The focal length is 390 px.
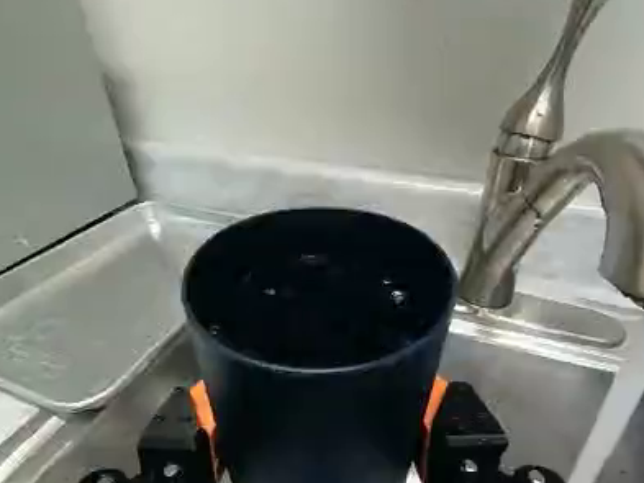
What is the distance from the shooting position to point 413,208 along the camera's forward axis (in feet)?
1.54

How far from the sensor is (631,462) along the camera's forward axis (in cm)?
33.6

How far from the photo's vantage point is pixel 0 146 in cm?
39.0

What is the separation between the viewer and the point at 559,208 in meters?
0.27

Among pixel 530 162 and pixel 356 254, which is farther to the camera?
pixel 530 162

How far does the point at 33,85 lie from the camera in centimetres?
41.5

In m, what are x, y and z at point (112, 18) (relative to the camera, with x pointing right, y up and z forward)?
(-0.267, 0.280, 0.530)

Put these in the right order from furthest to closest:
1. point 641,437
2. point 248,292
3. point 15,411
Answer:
point 641,437 → point 15,411 → point 248,292

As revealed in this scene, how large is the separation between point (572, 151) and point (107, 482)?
0.870ft

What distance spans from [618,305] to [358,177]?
31.1 centimetres

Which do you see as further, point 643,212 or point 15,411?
point 15,411

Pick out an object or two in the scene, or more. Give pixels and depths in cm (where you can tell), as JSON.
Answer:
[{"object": "dark blue cup", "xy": [326, 462]}, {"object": "shallow metal tray", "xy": [48, 321], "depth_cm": 39.5}]

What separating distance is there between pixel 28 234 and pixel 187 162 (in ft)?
0.70

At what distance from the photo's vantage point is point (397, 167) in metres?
0.48

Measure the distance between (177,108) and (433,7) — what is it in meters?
0.34

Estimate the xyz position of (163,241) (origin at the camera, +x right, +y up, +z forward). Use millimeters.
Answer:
(-223, -2, 547)

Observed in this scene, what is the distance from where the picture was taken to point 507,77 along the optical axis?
40.6cm

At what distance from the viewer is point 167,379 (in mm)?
348
